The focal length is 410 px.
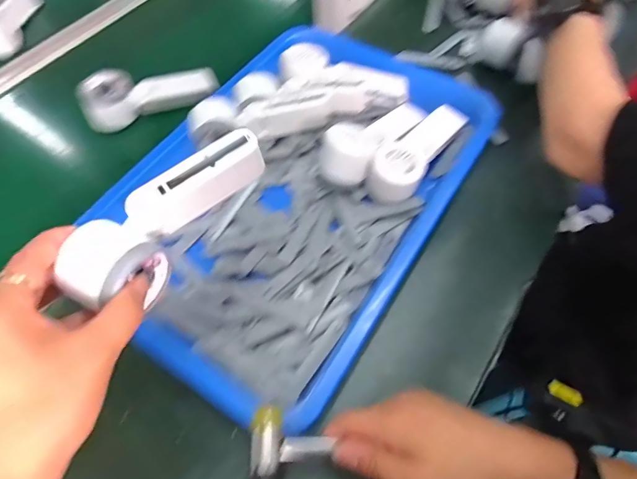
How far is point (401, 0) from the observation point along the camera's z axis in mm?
725

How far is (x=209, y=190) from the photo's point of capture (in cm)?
30.3

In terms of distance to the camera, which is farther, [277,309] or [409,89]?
[409,89]

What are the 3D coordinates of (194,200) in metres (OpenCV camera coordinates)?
(-0.091, -0.029, 0.303)

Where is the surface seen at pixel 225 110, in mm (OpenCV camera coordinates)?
(-112, -156, 499)

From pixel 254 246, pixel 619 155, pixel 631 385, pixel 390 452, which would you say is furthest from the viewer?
pixel 631 385

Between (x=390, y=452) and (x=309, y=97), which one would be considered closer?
(x=390, y=452)

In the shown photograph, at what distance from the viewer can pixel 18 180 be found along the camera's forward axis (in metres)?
0.57

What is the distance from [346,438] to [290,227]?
0.23m

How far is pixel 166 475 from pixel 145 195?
0.781 feet

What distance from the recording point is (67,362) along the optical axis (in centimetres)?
21.3

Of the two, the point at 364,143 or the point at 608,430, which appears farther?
the point at 608,430

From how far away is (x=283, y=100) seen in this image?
502mm

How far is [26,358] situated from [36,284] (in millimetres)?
50

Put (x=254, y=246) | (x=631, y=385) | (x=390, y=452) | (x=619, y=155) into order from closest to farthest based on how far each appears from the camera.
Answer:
(x=390, y=452), (x=619, y=155), (x=254, y=246), (x=631, y=385)

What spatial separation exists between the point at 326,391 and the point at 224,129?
30.6 cm

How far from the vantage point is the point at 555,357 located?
0.56 m

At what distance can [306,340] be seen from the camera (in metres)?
0.39

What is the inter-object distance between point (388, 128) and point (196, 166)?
10.89 inches

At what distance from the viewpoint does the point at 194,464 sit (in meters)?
0.36

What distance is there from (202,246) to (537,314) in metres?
0.44

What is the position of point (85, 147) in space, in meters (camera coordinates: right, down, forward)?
(-0.343, -0.136, 0.607)

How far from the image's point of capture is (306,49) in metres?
0.54
